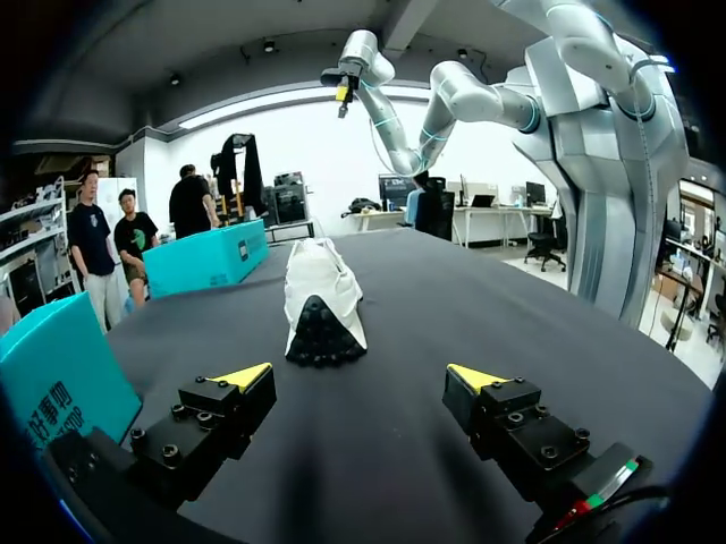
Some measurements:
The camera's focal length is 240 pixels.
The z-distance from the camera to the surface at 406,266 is 22 inches.
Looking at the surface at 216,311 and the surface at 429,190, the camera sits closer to the surface at 216,311.
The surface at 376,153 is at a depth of 121 inches.
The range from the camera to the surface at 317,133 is 114 inches.
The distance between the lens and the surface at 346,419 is 7 inches.
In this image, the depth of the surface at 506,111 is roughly 17 inches.
